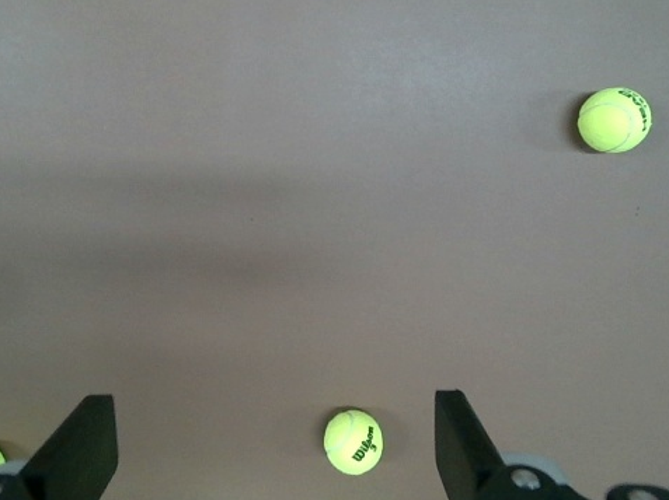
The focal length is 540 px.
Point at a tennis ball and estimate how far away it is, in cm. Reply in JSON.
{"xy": [615, 115], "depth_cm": 53.7}
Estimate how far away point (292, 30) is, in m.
0.584
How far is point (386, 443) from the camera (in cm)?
66.5
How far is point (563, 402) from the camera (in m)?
0.648
